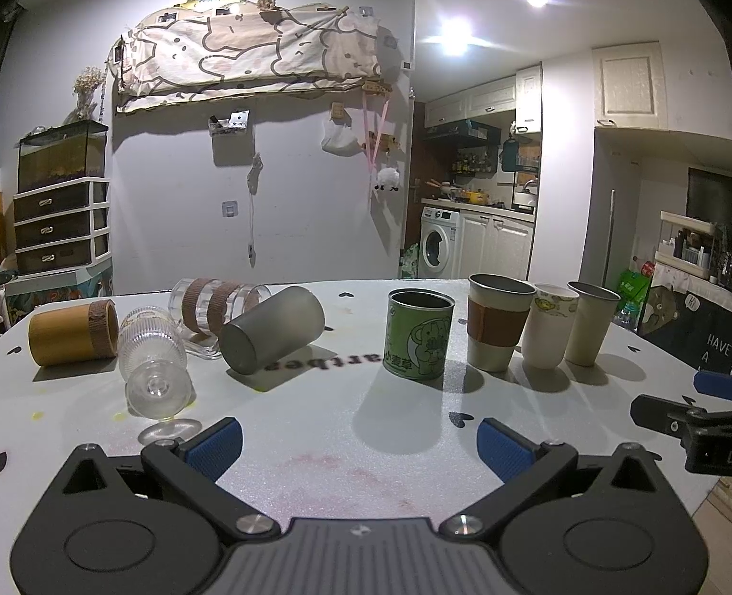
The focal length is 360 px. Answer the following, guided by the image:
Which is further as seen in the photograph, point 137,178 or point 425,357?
point 137,178

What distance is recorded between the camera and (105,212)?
38.57 inches

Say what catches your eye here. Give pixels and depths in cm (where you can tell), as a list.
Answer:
- white cup (548,323): 38.6 cm
- sleeved cup (495,322): 37.6 cm
- ribbed clear glass (153,362)
- green tin (418,341): 36.2 cm
- bamboo cup (72,334): 31.1 cm
- white table (341,447): 26.1 cm

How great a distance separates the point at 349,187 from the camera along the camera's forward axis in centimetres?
128.1

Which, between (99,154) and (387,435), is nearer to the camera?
(387,435)

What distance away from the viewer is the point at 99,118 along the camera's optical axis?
0.892 meters

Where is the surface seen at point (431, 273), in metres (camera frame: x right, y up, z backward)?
(0.607, 0.230, -3.295)

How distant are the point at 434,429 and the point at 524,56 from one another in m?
2.407

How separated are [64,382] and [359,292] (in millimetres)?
519

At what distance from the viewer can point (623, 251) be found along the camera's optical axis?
5.670ft

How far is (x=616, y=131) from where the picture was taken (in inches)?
52.75

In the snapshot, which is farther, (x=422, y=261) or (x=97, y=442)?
(x=422, y=261)

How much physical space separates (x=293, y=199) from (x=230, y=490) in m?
1.153

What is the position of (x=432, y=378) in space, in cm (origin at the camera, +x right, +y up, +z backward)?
(7.4, -8.8, -37.9)

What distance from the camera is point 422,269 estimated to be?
3426 millimetres

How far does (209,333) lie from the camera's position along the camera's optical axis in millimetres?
419

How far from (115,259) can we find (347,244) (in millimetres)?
889

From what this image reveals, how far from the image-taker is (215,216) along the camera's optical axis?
3.819 ft
